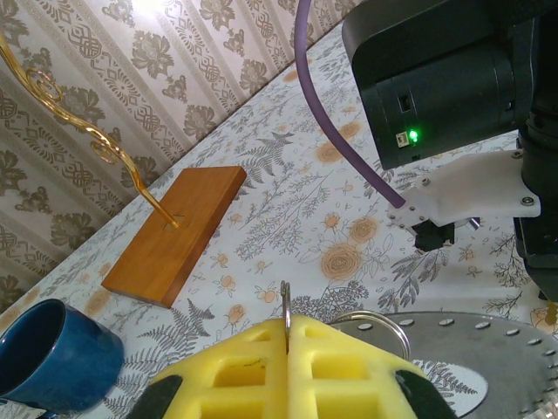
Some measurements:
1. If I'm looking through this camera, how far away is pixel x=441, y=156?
366 mm.
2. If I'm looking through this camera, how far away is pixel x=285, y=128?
531 mm.
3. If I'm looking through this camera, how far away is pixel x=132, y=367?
351 mm.
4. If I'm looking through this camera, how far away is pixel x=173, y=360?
336 mm.
